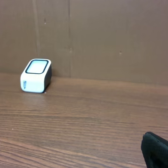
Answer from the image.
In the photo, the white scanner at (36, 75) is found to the left of the gripper.
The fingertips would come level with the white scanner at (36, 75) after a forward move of 41 centimeters.
